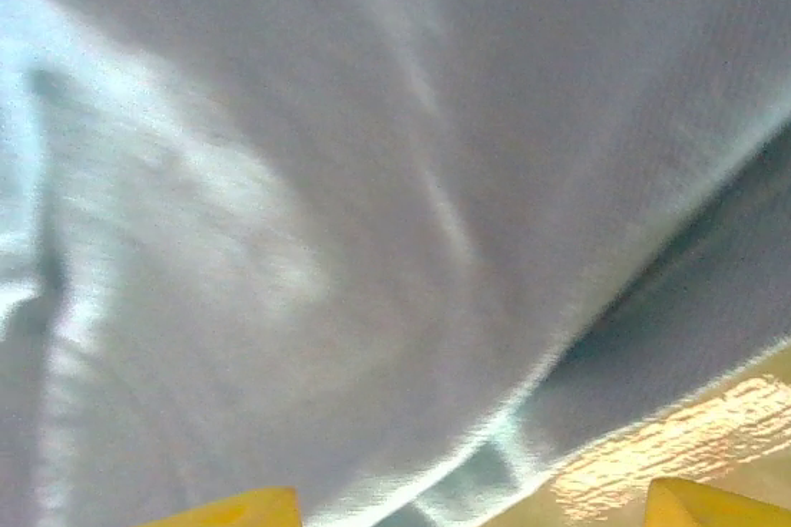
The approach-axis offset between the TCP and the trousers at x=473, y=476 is 46 mm.
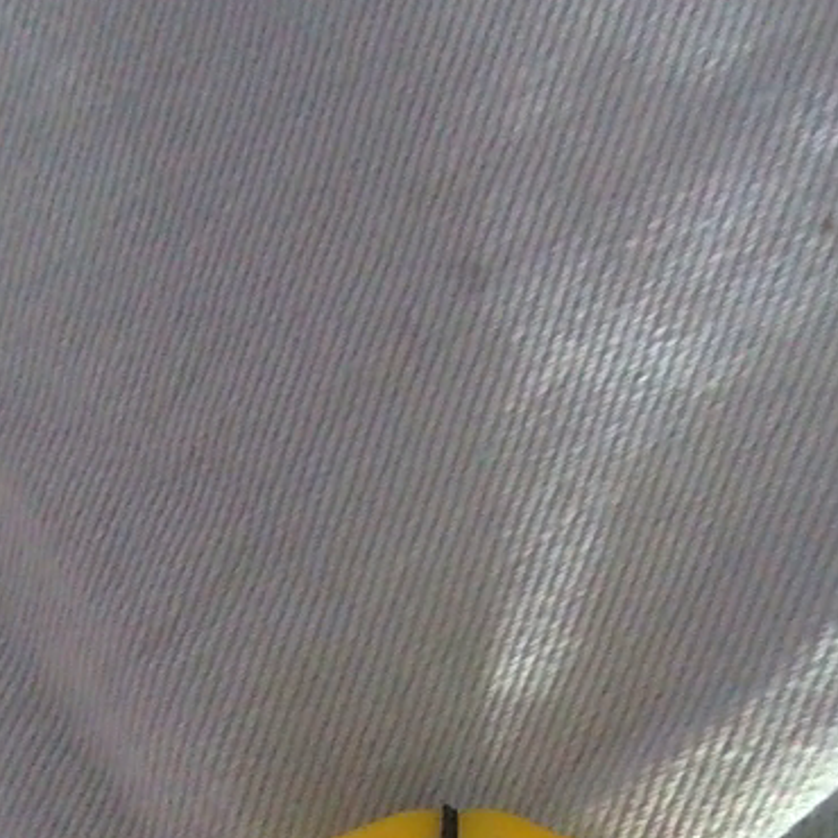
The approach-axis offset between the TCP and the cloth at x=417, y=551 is 17 mm.
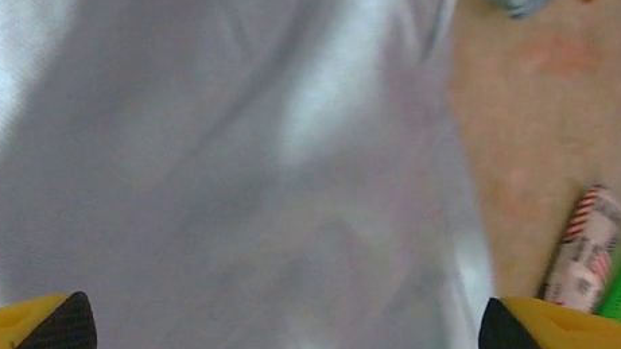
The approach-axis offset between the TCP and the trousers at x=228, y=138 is 124 mm.
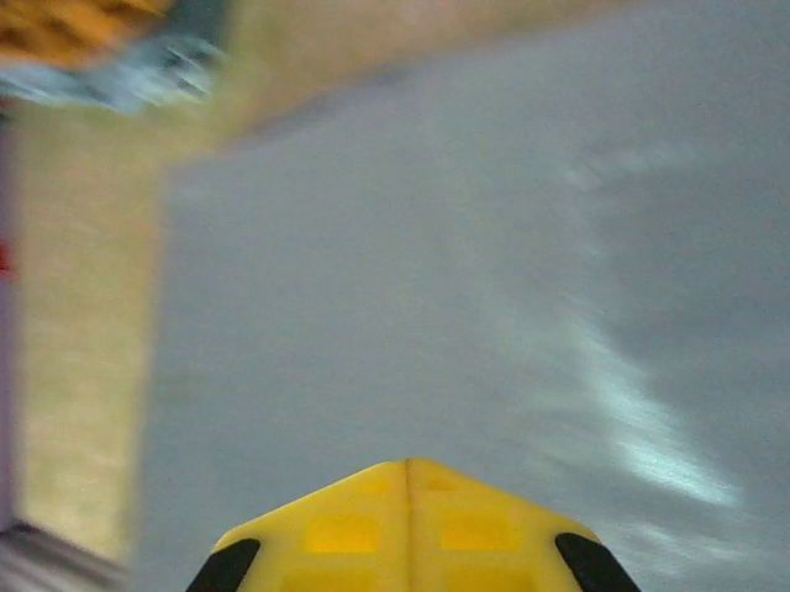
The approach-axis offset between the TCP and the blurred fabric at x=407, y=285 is 174 mm.
